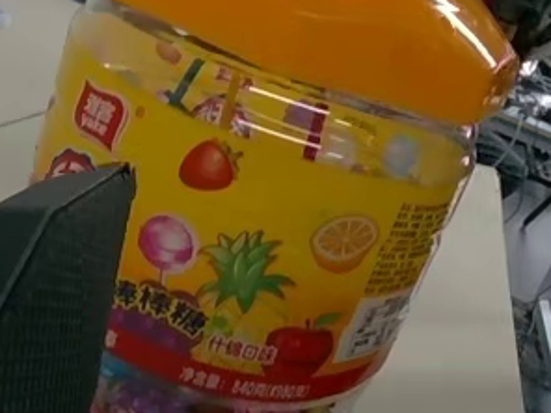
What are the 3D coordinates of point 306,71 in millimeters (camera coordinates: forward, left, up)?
(173, -7, 32)

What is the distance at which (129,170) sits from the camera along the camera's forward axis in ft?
0.341

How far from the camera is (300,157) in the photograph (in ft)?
0.586

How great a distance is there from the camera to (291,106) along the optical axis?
0.579 feet

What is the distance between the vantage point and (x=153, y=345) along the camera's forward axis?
201 millimetres

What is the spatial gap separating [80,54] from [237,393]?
10.0cm

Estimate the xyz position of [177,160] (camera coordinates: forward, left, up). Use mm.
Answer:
(184, 24, 11)

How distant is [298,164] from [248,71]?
2.6 cm

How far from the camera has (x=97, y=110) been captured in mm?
191

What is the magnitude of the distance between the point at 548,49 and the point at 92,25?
0.254 meters

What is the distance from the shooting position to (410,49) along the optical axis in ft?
0.574

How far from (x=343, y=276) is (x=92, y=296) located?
0.110m

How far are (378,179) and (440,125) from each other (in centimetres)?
2.1

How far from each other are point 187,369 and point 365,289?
52 mm

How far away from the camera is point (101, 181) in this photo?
0.092m

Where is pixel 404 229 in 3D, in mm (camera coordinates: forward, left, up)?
(193, -34, -6)

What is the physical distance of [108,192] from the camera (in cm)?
9.5

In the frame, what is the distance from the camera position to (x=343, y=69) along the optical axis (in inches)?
6.81
